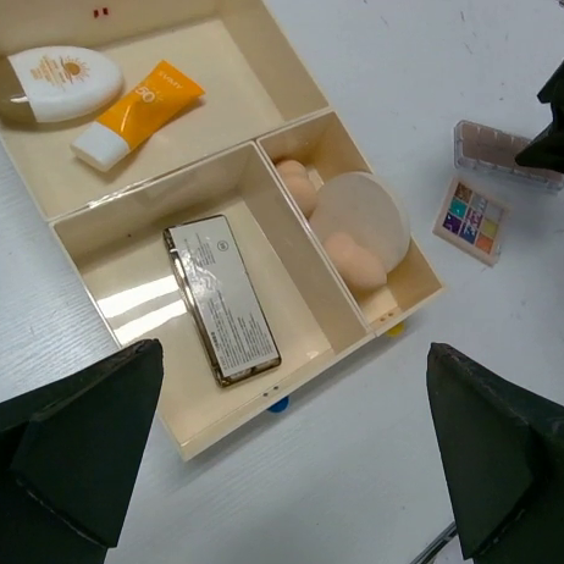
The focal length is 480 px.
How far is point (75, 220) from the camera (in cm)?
30.1
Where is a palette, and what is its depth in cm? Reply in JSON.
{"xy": [471, 216], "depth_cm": 47.1}
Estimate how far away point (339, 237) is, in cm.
36.6
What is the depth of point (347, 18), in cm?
49.5
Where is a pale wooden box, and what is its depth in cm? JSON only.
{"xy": [265, 112], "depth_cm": 43.3}
